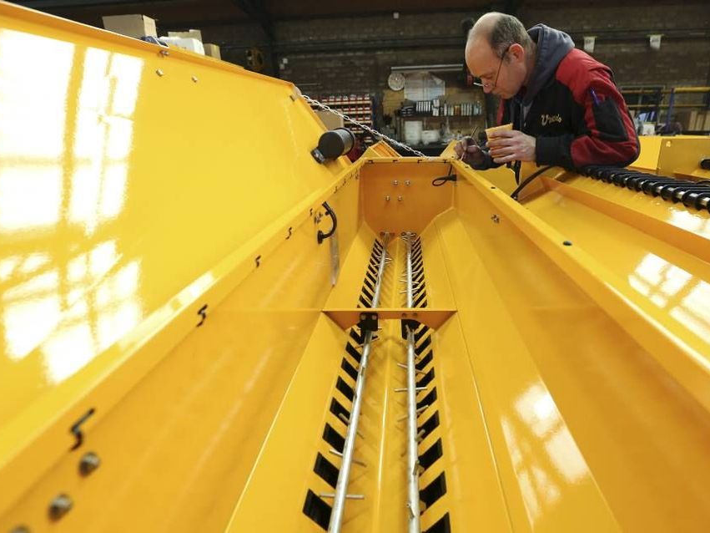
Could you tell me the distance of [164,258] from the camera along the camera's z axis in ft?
2.25

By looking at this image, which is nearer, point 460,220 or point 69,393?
point 69,393

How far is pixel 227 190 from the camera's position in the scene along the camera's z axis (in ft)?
3.33

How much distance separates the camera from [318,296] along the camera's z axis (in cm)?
143

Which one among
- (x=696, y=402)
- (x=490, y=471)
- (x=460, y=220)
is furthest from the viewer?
(x=460, y=220)

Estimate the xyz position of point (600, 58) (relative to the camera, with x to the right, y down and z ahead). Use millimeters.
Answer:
(5065, -4286, 8343)

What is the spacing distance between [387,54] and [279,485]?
9098mm

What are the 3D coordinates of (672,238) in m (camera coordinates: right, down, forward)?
(0.75, -0.07, 0.96)

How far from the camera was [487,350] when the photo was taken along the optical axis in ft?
3.86

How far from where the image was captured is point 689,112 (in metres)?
8.44

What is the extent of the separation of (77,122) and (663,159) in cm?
309

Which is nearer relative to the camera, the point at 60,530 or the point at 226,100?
the point at 60,530

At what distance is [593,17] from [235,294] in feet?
33.7

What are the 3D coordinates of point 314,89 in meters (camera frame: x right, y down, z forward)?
(-0.89, -3.89, 8.79)

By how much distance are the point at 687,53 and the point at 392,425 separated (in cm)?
1102

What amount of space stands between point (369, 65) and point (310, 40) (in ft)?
4.39

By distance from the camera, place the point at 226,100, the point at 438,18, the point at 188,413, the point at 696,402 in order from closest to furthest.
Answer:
the point at 696,402 → the point at 188,413 → the point at 226,100 → the point at 438,18

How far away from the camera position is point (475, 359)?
1.18 m

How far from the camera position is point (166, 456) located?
0.55 m

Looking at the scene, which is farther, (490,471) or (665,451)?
(490,471)

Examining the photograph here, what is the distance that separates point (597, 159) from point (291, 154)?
127 cm

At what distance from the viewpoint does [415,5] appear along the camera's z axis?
26.2 feet

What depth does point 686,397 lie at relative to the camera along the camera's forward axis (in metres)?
0.52
